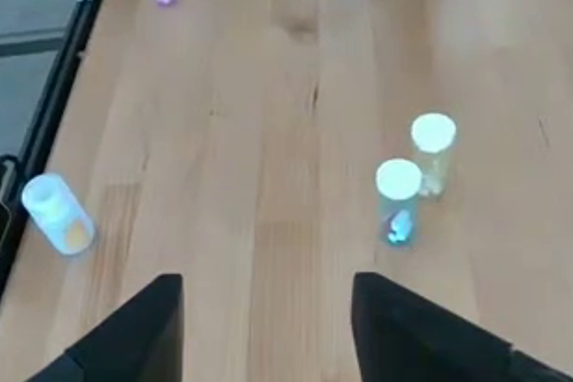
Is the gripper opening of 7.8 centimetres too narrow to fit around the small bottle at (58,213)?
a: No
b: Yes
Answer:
a
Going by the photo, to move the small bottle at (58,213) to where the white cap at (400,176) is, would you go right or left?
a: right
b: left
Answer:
a
